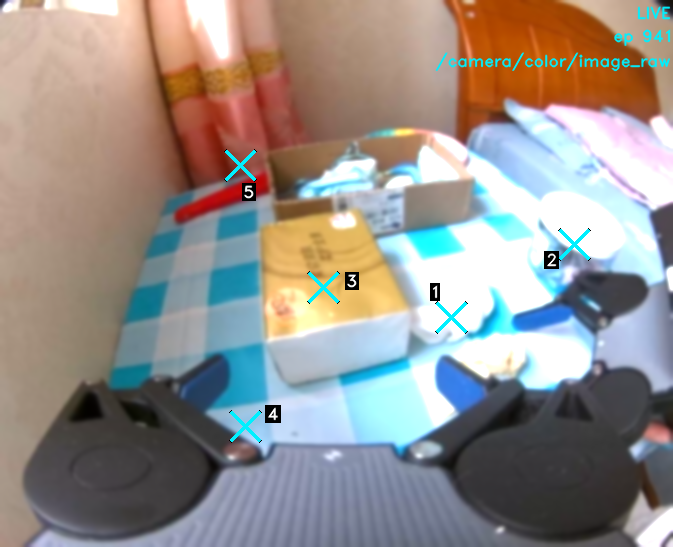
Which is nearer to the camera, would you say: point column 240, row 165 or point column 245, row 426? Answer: point column 245, row 426
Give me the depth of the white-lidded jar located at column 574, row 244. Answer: approx. 0.228 meters
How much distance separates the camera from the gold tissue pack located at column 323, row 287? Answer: approx. 0.218 meters
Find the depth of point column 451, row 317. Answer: approx. 0.228 meters
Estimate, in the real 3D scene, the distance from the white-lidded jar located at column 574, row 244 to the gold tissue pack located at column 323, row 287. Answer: approx. 0.229 meters
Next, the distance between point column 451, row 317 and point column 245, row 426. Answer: approx. 0.175 meters
